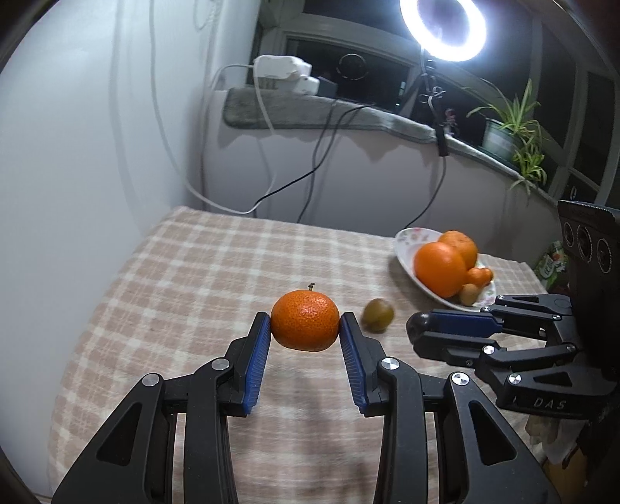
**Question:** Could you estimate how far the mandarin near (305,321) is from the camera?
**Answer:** ~4.4 inches

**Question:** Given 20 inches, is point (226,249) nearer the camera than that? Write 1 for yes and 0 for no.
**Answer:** 1

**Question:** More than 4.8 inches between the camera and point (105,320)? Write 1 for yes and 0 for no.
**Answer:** 1

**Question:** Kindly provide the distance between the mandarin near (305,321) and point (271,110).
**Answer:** ~16.3 inches

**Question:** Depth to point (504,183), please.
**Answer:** ~17.6 inches

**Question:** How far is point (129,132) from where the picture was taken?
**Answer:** ~7.6 inches

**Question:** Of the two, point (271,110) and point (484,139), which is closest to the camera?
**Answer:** point (271,110)

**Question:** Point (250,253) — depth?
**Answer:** ~11.6 inches

